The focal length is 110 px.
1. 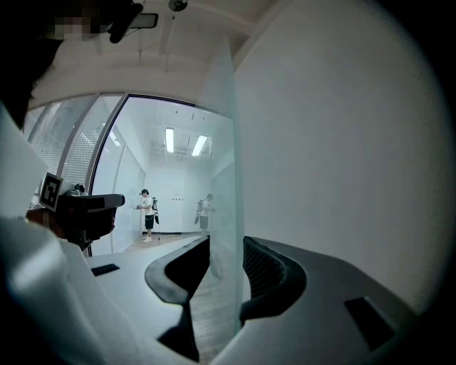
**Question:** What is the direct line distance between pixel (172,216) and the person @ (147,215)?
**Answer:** Around 1.06 m.

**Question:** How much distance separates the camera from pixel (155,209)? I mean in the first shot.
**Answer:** Around 3.26 m.

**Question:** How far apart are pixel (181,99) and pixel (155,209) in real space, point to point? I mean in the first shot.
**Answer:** Around 3.48 m.

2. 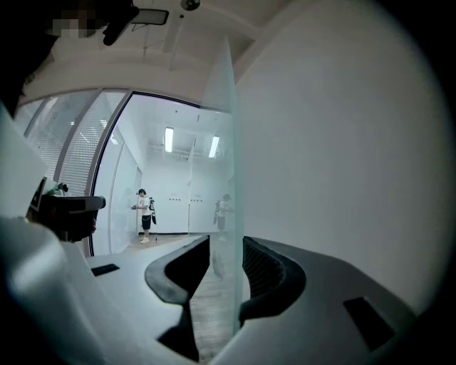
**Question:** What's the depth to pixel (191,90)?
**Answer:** Around 1.15 m.

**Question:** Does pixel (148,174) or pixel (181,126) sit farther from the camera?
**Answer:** Pixel (148,174).

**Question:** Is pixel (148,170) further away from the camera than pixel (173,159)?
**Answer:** Nope.

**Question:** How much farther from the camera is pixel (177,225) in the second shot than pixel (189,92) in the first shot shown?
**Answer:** 2.82 m.

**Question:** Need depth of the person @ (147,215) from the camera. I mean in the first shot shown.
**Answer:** Around 3.00 m.

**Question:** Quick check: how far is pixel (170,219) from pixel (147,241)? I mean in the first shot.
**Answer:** Around 1.35 m.

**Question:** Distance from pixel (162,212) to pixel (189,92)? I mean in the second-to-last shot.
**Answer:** Around 4.07 m.

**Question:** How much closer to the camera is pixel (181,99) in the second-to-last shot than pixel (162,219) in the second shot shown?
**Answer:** 2.63 m.

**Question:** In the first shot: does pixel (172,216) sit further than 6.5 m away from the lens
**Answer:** Nope.

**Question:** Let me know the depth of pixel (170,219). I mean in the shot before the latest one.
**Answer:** Around 3.87 m.

